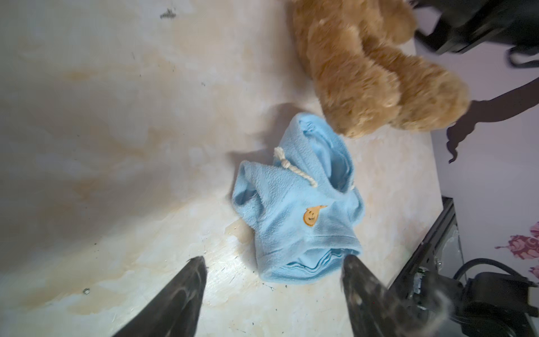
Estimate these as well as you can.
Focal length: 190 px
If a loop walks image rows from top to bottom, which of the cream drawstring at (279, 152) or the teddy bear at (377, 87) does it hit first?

the teddy bear

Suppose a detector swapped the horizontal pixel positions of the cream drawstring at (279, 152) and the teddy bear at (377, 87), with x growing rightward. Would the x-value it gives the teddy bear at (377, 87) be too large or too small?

too small

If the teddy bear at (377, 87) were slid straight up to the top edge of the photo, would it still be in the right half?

yes

